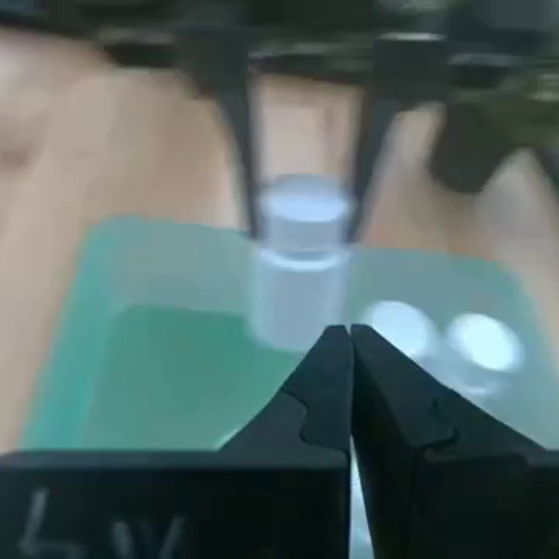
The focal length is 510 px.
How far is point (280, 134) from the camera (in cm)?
47.8
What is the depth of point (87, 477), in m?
0.034
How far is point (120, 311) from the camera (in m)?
0.310
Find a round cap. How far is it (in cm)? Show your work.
Location: (306, 201)
Edge pixels: (261, 212), (350, 212)
Span in pixels = 350 - 261 = 89 px
Actual span ≈ 3.4 cm
Depth = focal length * actual span / span in pixels = 510 * 3.4 / 89 = 19.5 cm
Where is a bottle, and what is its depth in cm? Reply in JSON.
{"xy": [300, 250], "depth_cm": 19.1}
